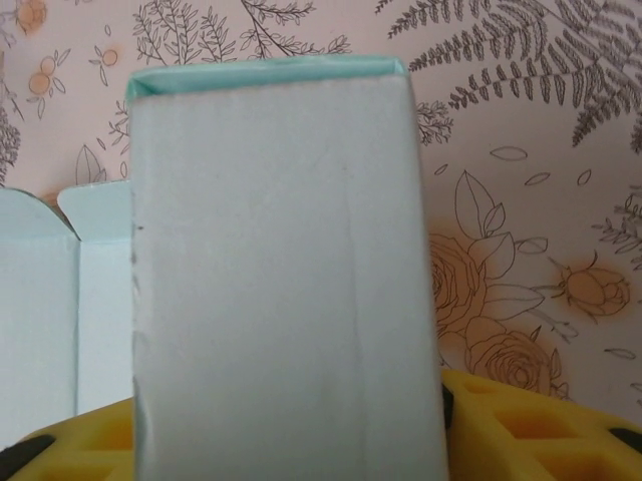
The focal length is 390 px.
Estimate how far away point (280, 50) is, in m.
0.168
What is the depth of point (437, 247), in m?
0.146
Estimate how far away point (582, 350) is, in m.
0.132
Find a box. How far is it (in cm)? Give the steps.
Location: (281, 271)
Endpoints: (133, 275), (428, 267)
Apparent span = √((428 - 133)² + (275 - 267)²) = 295 px
True span ≈ 3.9 cm
Distance = focal length × true span / apparent span = 390 × 3.9 / 295 = 5.2 cm
